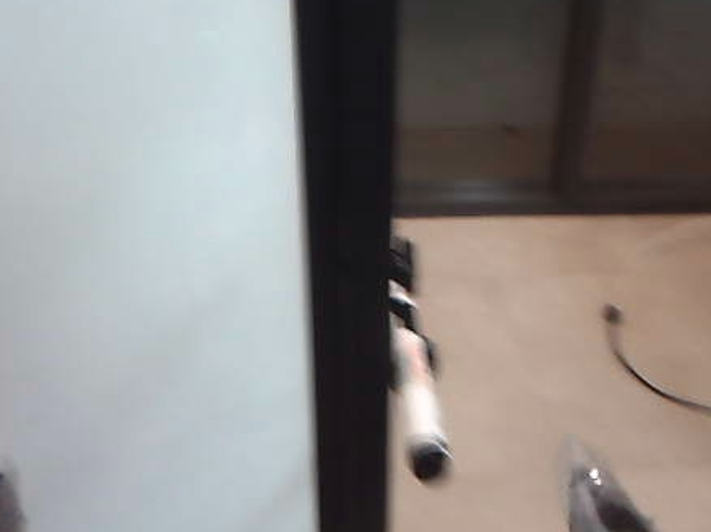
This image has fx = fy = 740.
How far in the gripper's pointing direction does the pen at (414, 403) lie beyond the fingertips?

About 15.6cm

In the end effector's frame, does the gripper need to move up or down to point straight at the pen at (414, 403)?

Down

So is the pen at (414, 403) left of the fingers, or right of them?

Right

